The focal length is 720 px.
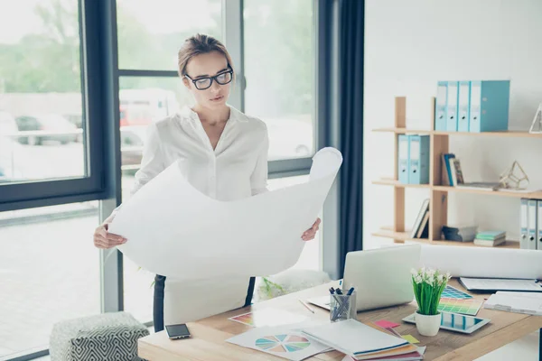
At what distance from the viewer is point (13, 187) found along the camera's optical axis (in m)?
3.54

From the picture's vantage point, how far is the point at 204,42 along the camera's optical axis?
2.50 meters

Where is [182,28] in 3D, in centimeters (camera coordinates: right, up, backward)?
(-53, 92, -437)

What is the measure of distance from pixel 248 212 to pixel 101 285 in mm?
2220

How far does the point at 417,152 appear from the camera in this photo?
427cm

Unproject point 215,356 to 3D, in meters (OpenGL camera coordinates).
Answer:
(-0.15, -0.48, -1.98)

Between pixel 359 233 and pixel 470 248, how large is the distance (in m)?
2.52

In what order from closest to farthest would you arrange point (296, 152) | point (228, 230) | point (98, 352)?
point (228, 230) < point (98, 352) < point (296, 152)

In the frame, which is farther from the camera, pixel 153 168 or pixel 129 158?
pixel 129 158

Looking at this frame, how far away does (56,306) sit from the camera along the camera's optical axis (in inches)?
155

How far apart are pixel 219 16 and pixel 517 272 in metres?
2.56

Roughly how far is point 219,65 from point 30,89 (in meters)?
1.59

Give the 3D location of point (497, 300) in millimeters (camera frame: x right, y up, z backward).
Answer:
(789, -421, -2514)

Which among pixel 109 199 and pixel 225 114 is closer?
pixel 225 114

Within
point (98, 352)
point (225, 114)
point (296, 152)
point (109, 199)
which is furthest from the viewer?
point (296, 152)

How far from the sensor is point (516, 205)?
412 centimetres

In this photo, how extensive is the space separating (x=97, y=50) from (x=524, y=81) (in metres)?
2.36

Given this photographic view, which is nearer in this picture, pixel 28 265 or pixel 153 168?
pixel 153 168

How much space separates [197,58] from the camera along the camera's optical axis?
248 centimetres

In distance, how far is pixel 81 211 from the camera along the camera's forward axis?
3.95 m

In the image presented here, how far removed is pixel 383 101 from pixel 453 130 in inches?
27.5

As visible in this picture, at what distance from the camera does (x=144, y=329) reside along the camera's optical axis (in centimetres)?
350

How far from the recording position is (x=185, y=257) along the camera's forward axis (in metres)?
2.27
